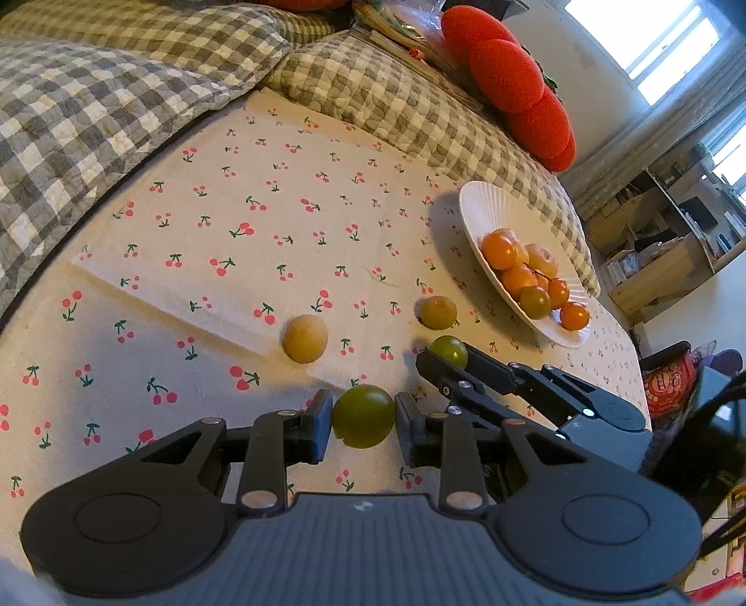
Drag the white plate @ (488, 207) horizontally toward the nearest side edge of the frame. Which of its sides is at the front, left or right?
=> right
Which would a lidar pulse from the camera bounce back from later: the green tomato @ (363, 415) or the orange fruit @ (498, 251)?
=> the orange fruit
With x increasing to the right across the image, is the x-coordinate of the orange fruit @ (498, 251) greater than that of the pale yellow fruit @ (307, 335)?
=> yes
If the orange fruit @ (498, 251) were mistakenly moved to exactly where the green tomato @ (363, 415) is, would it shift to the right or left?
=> left
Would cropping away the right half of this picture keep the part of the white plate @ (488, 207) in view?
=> no
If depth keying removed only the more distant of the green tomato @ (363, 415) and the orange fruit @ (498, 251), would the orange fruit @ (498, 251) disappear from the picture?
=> yes
